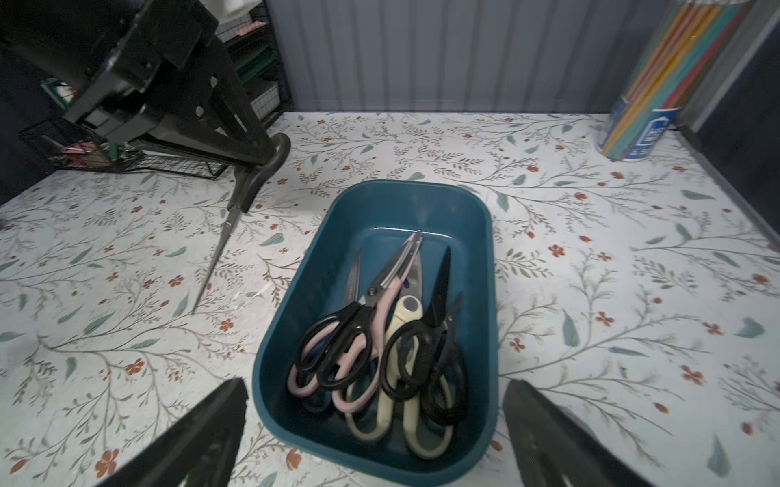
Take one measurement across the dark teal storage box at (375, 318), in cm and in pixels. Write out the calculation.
Physical size ≈ 16.6 cm
Edges: (288, 290), (496, 357)
Size in the image = sqrt((496 - 288)^2 + (357 - 290)^2) = 219 px
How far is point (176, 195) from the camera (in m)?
0.46
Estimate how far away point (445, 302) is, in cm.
27.3
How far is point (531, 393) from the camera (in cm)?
7.9
